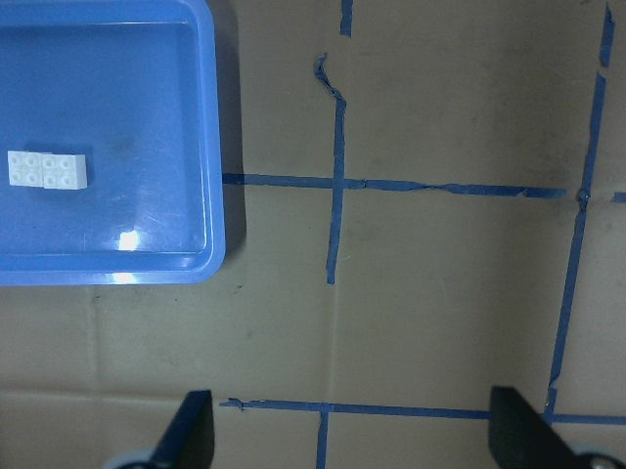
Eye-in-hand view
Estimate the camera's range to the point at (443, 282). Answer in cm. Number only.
45.6
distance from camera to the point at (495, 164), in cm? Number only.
43.2
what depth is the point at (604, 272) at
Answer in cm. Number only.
45.2
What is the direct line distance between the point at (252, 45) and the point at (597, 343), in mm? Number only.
452
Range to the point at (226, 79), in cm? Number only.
42.1
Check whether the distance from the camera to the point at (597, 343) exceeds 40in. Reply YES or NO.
NO
